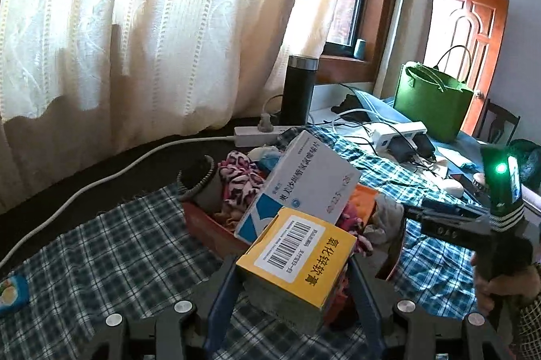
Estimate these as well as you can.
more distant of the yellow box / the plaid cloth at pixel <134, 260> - The plaid cloth.
